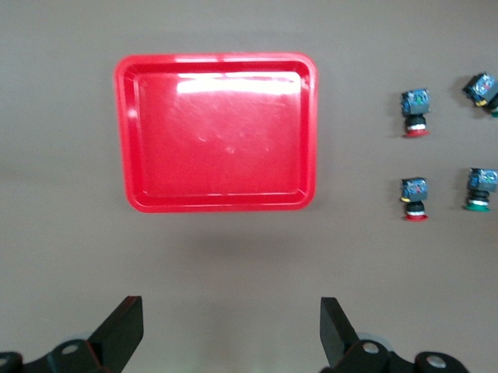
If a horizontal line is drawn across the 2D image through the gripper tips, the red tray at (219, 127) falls above it.
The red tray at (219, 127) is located 41.7 centimeters from the end effector's fingertips.
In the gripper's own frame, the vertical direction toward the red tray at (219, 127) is up.
